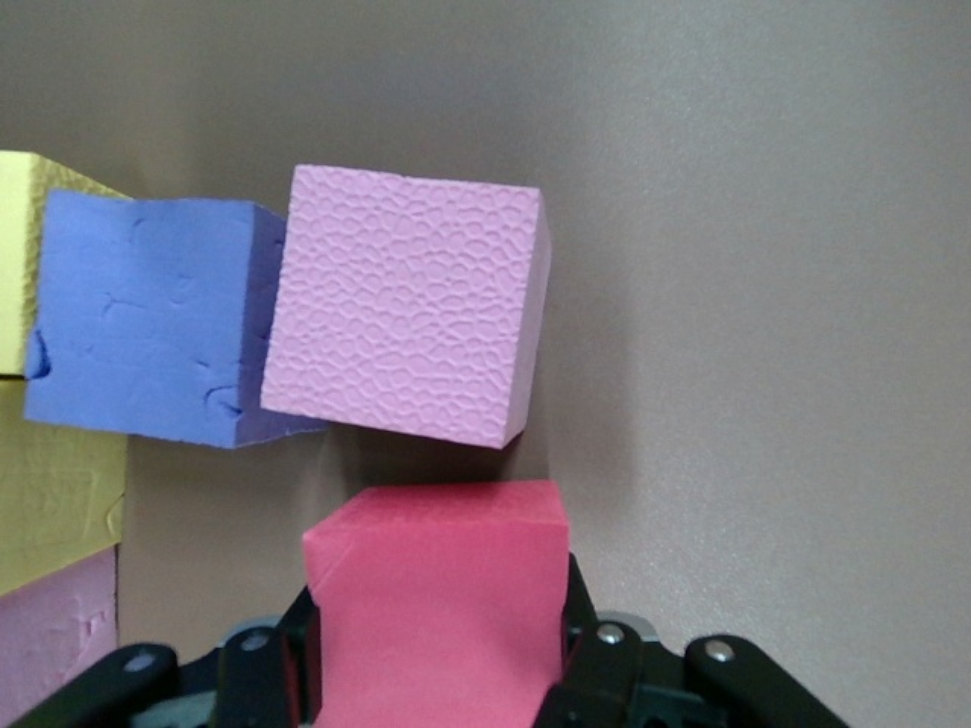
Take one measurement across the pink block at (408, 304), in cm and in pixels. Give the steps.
Physical size ~ 5.8 cm
Edges: (390, 431), (427, 179)
Size in the image = sqrt((427 - 390)**2 + (431 - 179)**2) = 255 px
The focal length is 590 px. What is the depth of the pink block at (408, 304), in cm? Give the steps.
Distance from the camera = focal length * physical size / size in the image = 590 * 5.8 / 255 = 13.4 cm
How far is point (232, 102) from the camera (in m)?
0.207
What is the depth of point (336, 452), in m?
0.200
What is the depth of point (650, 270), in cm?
18.8
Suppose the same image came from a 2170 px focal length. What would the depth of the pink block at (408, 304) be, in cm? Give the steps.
Distance from the camera = focal length * physical size / size in the image = 2170 * 5.8 / 255 = 49.4 cm
